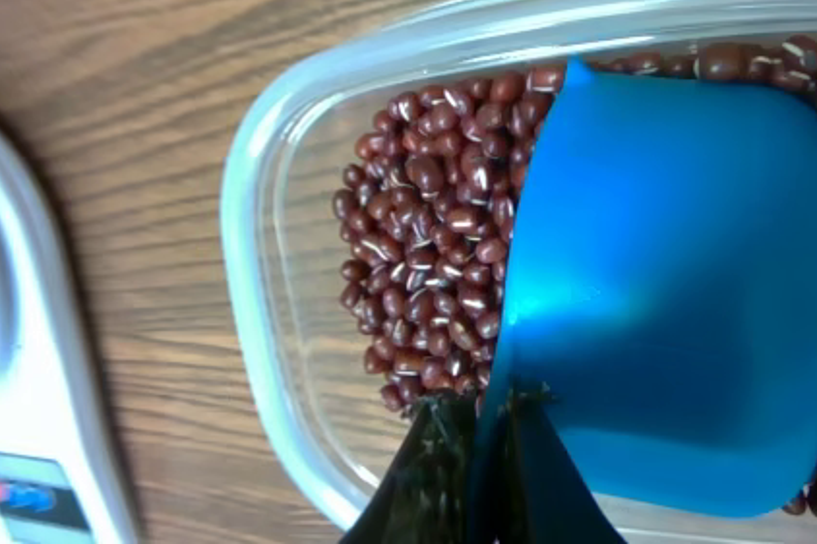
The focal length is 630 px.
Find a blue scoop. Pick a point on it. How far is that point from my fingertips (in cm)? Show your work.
Where the fingertips would meet: at (498, 423), depth ≈ 9.5 cm
Blue scoop: at (670, 322), depth ≈ 9.0 cm
Ahead = object depth - fingertip depth = 9.0 - 9.5 = -0.5 cm
Right of the fingertips ≈ 2.5 cm
Down from the fingertips ≈ -1.6 cm
Total distance = √(ahead² + right² + down²) = √((-0.5)² + 2.5² + (-1.6)²) = 3.0 cm
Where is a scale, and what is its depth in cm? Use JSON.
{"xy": [4, 473], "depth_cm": 27.4}
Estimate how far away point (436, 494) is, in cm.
6.2
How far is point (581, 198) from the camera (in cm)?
9.5
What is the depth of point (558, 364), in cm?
9.2
